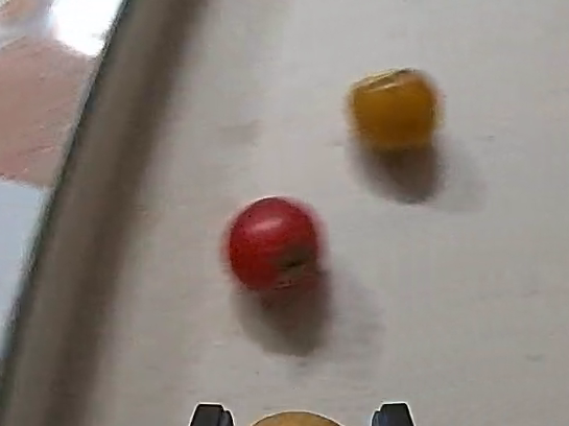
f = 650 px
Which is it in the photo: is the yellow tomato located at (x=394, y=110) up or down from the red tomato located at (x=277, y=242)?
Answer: up
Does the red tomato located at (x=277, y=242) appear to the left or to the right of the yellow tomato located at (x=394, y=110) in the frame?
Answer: left
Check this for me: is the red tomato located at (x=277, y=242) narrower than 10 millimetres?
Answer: no
